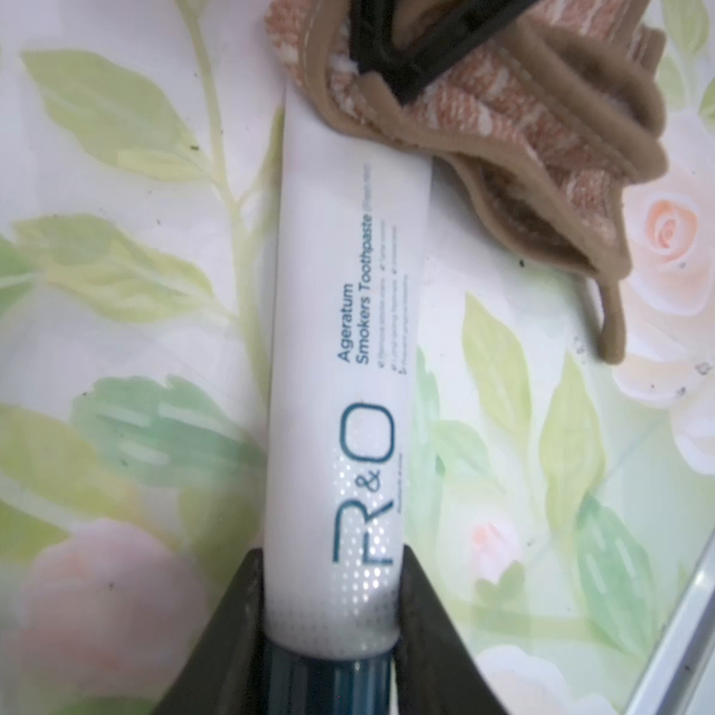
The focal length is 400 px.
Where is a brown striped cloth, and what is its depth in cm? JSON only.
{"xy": [541, 115], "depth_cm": 10.6}
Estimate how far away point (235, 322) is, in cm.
9.7
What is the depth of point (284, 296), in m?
0.098
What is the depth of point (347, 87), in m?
0.104
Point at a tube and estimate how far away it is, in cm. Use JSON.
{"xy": [354, 187], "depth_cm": 10.4}
